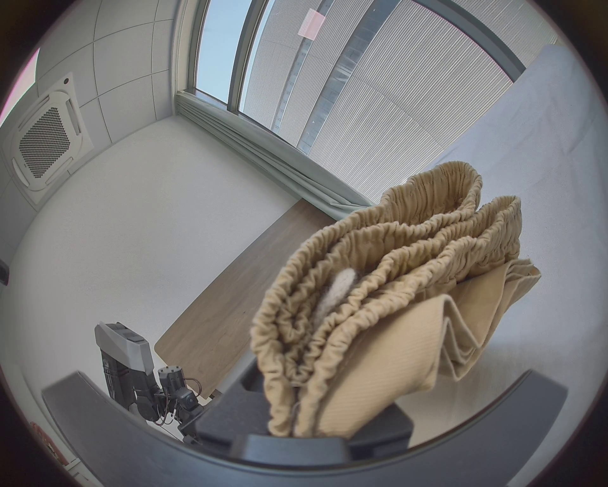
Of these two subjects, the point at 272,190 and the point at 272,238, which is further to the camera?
the point at 272,190

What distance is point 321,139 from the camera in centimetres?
105.7

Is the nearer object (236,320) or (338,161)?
(236,320)

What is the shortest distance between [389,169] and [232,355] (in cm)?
144.1

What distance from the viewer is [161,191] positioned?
98.8 centimetres

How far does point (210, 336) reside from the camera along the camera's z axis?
0.728 metres

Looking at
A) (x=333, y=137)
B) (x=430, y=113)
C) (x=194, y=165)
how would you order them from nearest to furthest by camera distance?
(x=430, y=113) < (x=333, y=137) < (x=194, y=165)

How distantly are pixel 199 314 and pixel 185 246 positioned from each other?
429mm

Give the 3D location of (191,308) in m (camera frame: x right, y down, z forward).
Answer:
(-0.607, 0.350, 0.761)

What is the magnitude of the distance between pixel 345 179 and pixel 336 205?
20.9cm

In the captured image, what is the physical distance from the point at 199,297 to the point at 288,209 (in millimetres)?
871

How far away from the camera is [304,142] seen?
1.142m

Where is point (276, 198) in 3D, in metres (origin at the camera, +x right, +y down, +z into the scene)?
(-0.217, -0.379, 1.324)

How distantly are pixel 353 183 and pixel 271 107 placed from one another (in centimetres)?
90.2

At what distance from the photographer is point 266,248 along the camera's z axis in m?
1.070

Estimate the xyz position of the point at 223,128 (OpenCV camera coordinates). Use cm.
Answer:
(-72.6, -105.8, 121.9)

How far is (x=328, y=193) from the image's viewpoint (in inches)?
46.23

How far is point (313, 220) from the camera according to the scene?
1.300m

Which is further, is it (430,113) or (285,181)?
(285,181)

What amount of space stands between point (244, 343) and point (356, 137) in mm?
1393

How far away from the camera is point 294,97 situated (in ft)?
3.078

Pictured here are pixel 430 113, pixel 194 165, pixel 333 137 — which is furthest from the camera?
pixel 194 165

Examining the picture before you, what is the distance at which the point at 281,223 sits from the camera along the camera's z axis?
1197mm
